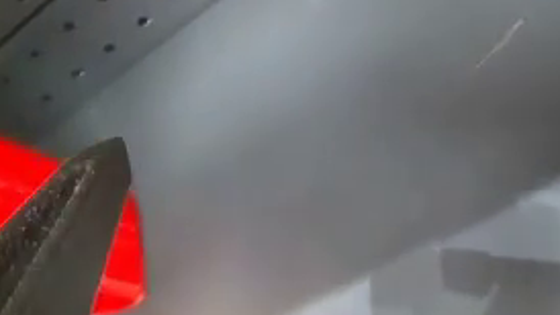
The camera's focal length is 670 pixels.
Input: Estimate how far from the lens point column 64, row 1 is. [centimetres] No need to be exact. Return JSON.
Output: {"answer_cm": 31}
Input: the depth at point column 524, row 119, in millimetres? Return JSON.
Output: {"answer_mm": 224}
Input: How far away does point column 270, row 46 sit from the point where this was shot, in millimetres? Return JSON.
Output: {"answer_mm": 303}
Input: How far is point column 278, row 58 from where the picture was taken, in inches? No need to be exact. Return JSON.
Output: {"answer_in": 12}
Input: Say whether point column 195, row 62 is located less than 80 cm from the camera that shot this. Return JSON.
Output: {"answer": true}
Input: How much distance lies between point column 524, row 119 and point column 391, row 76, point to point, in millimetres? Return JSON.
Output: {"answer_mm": 58}
